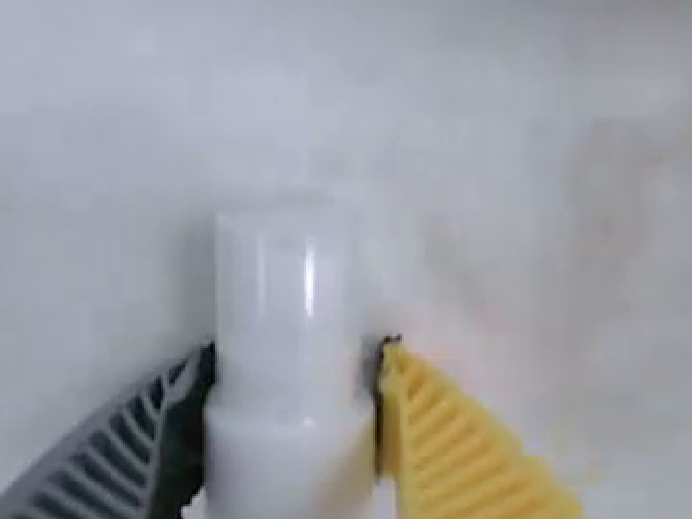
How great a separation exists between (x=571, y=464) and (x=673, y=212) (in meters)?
0.044

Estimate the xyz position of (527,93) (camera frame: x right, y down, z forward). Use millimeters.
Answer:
(26, -24, 124)

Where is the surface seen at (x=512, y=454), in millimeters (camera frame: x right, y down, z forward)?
(20, 24, 108)

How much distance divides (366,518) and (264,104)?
0.199 ft

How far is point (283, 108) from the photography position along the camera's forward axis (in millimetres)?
124

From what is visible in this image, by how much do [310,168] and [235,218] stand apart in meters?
0.019

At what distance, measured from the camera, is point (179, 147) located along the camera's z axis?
0.410 ft

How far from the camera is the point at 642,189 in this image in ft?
0.419

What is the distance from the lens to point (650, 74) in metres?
0.123

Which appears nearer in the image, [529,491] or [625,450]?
[529,491]

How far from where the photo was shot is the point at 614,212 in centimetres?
12.9

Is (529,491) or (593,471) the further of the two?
(593,471)

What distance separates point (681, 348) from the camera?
135 millimetres

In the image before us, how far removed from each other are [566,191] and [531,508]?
0.159ft

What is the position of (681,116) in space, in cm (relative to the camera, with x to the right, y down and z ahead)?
(4.7, -2.0, 12.5)

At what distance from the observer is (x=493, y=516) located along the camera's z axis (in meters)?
0.100

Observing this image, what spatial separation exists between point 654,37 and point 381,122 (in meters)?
0.039

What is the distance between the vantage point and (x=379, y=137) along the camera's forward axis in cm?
12.6

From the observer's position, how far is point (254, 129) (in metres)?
0.125
